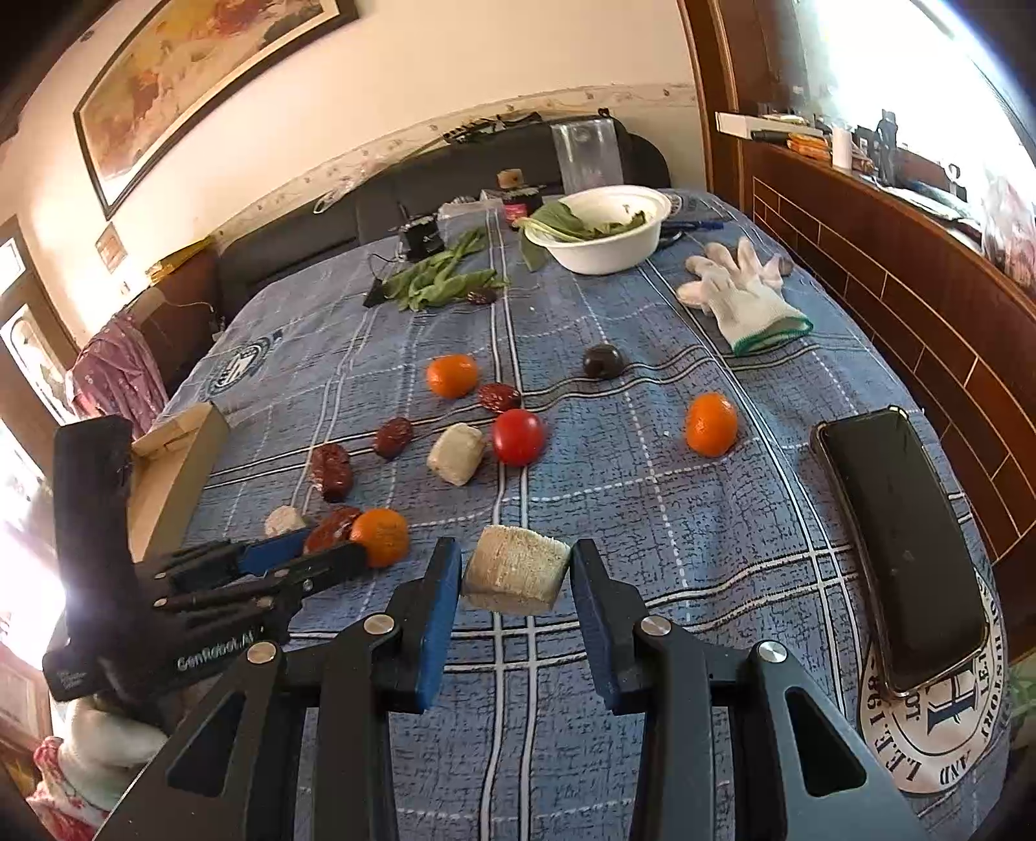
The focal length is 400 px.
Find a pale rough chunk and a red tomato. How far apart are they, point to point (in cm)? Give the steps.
Pale rough chunk: at (515, 578), depth ≈ 11.1 cm
Red tomato: at (518, 437), depth ≈ 21.5 cm
Gap across the image ≈ 4.3 cm
Depth gap = 21.5 - 11.1 = 10.4 cm
Total distance = √(gap across the image² + depth gap²) = √(4.3² + 10.4²) = 11.3 cm
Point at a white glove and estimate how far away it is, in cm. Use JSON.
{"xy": [742, 295], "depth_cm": 25.0}
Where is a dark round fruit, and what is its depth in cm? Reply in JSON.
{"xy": [603, 361], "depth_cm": 25.1}
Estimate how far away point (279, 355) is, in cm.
43.1
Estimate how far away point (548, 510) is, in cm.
20.4
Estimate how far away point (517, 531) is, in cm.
11.9
